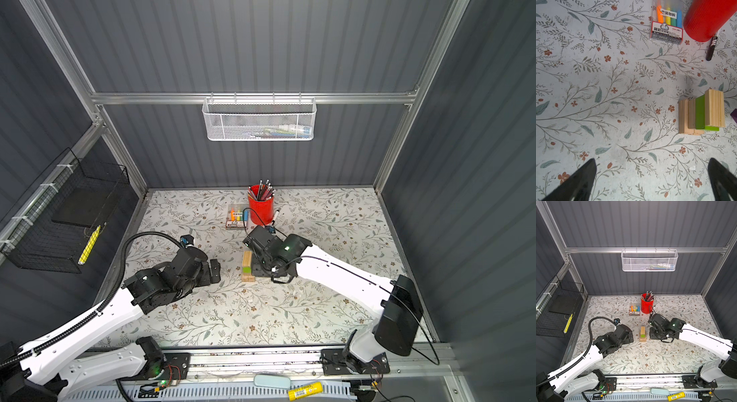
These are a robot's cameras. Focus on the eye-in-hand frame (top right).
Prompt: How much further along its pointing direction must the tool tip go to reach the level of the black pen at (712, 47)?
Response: 308 mm

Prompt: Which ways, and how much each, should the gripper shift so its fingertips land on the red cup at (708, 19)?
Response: Right: 148 mm, then up: 132 mm, then forward: 282 mm

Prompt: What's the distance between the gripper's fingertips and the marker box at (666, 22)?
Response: 352 mm

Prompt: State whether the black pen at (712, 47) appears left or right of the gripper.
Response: Right

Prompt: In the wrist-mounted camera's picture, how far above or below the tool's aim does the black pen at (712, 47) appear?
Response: Up: 70 mm

